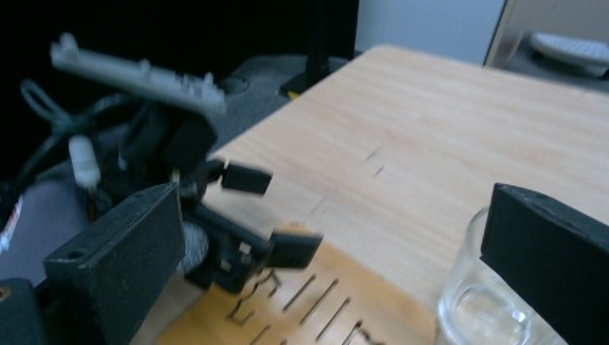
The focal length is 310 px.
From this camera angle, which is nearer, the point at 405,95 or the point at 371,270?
the point at 371,270

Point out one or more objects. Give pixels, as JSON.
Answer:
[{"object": "clear glass", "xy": [490, 308]}]

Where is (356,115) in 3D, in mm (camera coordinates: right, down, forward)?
(69, -73, 406)

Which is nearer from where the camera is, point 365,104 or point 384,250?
point 384,250

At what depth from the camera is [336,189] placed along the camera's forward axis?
1.030 feet

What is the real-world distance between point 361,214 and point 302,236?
10.9 centimetres

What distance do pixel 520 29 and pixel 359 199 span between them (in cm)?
142.3

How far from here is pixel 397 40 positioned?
1616 millimetres

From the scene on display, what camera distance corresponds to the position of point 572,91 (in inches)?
16.47

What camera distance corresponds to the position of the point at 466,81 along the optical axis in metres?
0.453

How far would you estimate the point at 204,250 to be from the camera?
6.30 inches

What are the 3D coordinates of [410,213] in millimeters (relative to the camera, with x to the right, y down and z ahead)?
(98, 38, 287)

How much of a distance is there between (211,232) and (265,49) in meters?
1.600

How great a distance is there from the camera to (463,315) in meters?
0.206

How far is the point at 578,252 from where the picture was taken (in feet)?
0.199

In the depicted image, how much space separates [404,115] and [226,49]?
125.9cm

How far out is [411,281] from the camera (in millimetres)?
239

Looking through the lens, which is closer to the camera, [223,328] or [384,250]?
[223,328]
